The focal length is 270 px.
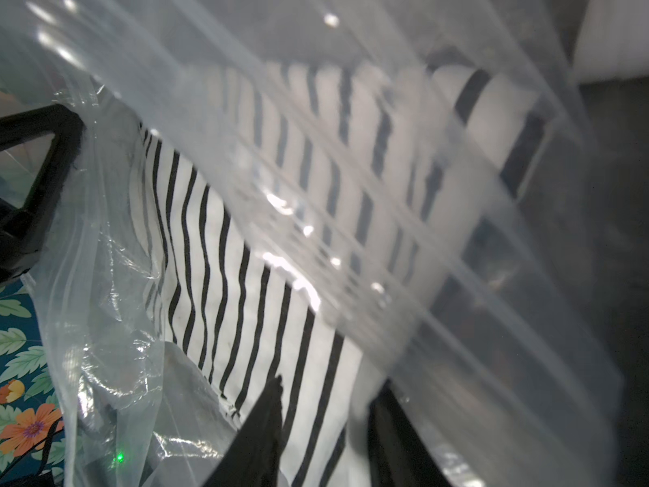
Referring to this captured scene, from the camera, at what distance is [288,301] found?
13.0cm

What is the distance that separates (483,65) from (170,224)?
172 mm

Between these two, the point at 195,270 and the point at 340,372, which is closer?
the point at 340,372

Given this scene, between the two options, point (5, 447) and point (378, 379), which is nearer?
point (378, 379)

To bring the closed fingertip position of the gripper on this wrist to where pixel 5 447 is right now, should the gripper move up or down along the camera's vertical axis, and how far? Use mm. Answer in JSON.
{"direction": "down", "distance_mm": 306}

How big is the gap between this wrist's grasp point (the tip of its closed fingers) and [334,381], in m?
0.026

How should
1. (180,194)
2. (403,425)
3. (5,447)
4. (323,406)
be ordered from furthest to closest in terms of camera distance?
(5,447)
(180,194)
(323,406)
(403,425)

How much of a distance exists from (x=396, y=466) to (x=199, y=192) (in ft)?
0.460

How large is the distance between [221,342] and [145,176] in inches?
4.42

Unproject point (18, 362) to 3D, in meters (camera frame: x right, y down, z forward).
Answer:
(-0.567, 0.204, 0.484)

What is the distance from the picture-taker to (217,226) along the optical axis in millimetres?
148

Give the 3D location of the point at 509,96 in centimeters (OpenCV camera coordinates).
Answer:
(5.1, -3.8, 7.7)

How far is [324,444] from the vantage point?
0.128 metres

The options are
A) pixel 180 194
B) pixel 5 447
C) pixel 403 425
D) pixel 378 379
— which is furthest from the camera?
pixel 5 447

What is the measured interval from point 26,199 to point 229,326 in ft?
0.402

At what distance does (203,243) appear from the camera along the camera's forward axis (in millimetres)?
156

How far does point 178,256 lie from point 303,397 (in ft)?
0.366

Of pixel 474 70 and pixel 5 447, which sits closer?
pixel 474 70

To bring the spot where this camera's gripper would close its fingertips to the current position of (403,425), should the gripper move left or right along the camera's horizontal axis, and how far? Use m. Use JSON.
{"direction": "right", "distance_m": 0.023}

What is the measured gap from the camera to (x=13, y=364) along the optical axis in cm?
48.0

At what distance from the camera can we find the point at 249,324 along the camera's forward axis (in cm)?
14.8

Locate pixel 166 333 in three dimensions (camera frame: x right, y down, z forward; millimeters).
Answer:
(-122, 64, 206)

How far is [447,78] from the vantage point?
0.083 m

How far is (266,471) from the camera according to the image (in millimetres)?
80

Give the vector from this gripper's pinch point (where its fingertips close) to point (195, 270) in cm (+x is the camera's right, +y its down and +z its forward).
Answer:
(-7.6, -3.4, 6.9)

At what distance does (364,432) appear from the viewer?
10.5cm

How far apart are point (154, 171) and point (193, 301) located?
3.15 inches
